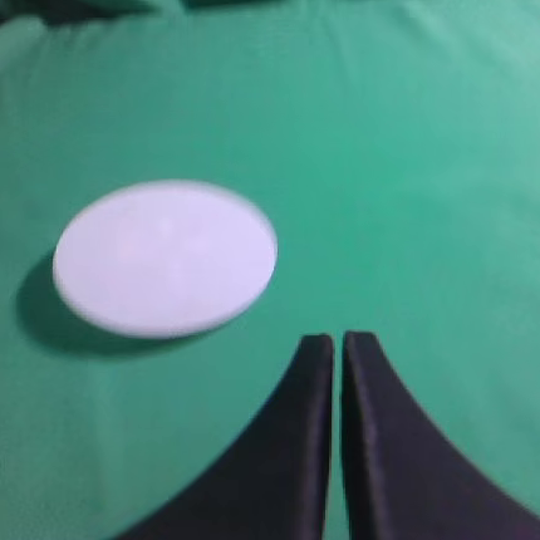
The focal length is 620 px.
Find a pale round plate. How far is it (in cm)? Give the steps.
Position in the image: (166, 258)
Endpoints: (54, 259), (275, 259)
Size in pixels = 275 − 54 = 221 px
Physical size ≈ 11.8 cm
Distance = focal length × physical size / size in pixels = 620 × 11.8 / 221 = 33.1 cm
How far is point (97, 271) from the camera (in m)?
0.33
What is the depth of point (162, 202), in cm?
37.9
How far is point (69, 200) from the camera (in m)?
0.40
